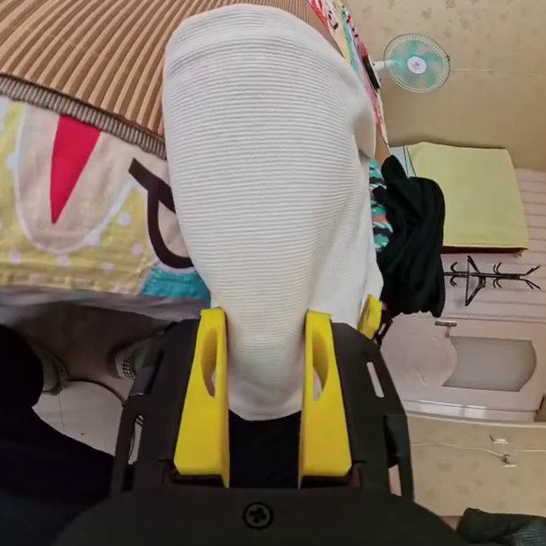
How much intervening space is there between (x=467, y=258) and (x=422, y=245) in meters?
1.814

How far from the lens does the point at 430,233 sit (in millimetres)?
661

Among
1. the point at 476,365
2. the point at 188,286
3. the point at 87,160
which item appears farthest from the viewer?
the point at 476,365

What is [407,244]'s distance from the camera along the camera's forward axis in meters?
0.656

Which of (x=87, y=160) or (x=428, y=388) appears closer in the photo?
(x=87, y=160)

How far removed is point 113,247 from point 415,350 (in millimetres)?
2428

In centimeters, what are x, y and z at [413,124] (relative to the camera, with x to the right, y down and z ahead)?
(119.6, -133.5, 185.6)

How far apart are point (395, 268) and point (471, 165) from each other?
2.074 meters

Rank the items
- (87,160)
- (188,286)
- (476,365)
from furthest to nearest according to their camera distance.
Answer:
(476,365), (188,286), (87,160)

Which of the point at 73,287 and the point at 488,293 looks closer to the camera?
the point at 73,287

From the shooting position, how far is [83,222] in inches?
5.38

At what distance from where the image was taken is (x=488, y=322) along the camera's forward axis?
5.732 ft

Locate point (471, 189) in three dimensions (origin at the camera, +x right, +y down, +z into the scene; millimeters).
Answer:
(1701, -792, 1796)

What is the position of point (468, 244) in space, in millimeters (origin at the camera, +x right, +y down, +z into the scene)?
(1632, -308, 1794)

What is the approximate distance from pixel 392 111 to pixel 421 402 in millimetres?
2571

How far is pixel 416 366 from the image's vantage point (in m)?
2.006

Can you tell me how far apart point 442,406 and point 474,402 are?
1.034 ft

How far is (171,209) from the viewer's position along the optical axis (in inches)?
7.20

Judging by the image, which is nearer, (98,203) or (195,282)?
(98,203)

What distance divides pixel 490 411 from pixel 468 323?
86.0cm

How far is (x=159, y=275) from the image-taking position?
197 millimetres

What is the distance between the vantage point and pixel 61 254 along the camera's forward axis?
0.435 ft

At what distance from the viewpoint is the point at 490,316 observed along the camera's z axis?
175.7 cm
